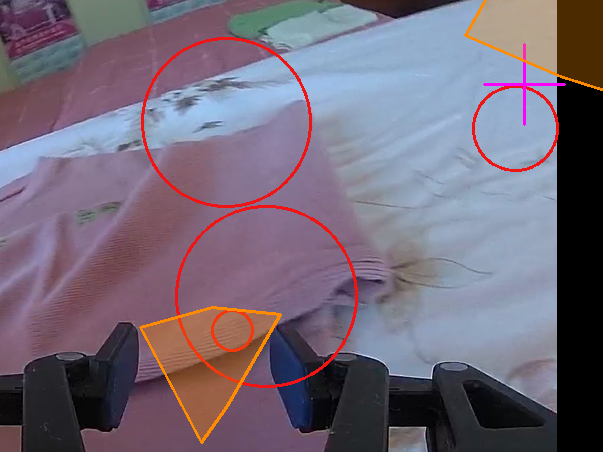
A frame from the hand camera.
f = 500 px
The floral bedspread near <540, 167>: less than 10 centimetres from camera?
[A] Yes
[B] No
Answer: [B] No
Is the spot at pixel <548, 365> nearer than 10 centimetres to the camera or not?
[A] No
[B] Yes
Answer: [A] No
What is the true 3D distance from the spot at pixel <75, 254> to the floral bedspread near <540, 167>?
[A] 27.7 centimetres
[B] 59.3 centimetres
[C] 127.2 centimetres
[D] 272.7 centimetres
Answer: [A] 27.7 centimetres
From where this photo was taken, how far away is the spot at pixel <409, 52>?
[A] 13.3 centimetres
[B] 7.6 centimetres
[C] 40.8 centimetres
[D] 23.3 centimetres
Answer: [C] 40.8 centimetres
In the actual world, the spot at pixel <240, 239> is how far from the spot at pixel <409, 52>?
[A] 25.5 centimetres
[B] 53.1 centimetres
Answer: [A] 25.5 centimetres
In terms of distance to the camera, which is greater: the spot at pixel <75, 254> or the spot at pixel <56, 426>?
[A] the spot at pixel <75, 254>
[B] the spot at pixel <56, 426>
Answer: [A] the spot at pixel <75, 254>
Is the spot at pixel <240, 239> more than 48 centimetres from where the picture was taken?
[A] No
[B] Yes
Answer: [A] No
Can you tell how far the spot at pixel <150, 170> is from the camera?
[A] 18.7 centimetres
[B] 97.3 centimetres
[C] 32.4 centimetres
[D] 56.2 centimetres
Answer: [C] 32.4 centimetres
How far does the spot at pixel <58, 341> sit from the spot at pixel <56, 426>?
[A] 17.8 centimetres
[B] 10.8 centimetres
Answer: [A] 17.8 centimetres
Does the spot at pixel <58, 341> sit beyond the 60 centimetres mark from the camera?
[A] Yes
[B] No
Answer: [B] No
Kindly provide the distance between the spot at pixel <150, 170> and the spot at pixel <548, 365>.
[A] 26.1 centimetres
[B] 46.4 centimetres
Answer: [A] 26.1 centimetres
